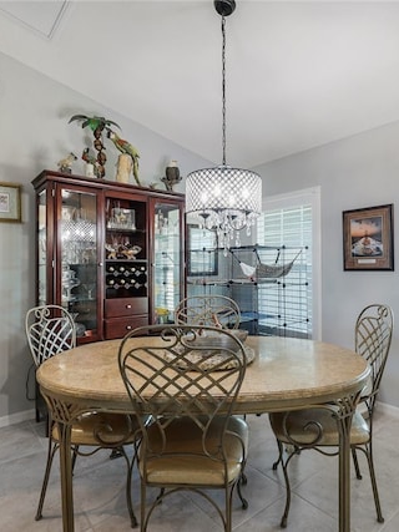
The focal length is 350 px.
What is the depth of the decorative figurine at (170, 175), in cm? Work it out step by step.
Endpoints: (176, 161), (165, 188)
Actual size: about 28.4 cm
Size in the image = sqrt((176 - 165)^2 + (188 - 161)^2) = 29 px
Distance from the camera = focal length * actual size / size in the image = 350 * 28.4 / 29 = 342.8 cm
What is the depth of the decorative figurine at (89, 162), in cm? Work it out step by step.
Endpoints: (83, 149), (97, 174)
Actual size: about 23.9 cm
Size in the image = sqrt((97 - 83)^2 + (174 - 149)^2) = 29 px
Distance from the camera = focal length * actual size / size in the image = 350 * 23.9 / 29 = 288.4 cm
